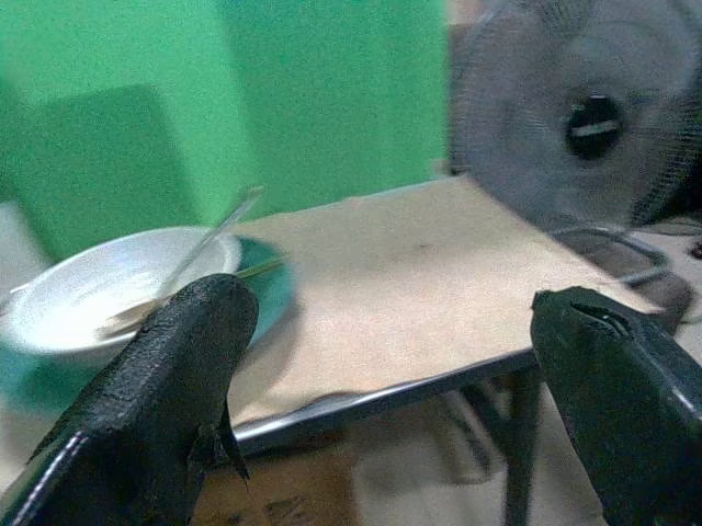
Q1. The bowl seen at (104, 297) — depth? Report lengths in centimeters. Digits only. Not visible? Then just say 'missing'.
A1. 37.1

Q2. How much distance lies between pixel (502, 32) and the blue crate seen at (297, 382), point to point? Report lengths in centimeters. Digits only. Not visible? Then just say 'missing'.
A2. missing

